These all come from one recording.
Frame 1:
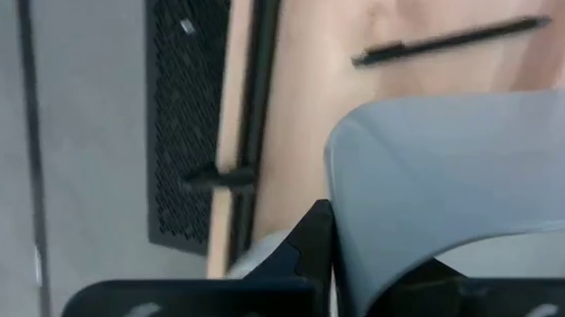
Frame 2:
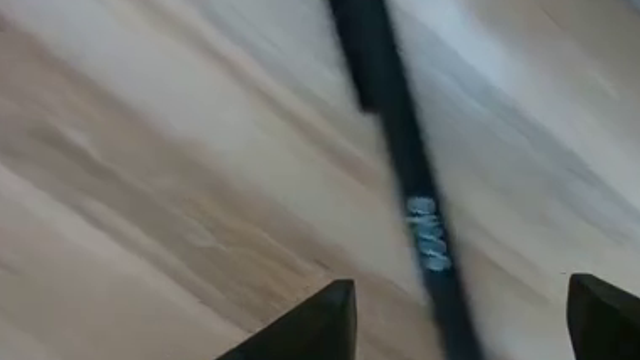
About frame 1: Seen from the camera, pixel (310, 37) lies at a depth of 286 millimetres.
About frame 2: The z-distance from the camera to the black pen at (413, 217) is 131 millimetres.
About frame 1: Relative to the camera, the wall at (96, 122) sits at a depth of 1452 millimetres.
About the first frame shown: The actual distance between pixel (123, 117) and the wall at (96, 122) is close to 150 millimetres.
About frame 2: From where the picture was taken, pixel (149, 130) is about 139 millimetres away.
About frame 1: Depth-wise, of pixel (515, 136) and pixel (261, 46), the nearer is pixel (515, 136).
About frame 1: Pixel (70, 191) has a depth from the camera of 1591 millimetres.
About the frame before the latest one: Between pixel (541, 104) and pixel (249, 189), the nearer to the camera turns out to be pixel (541, 104).
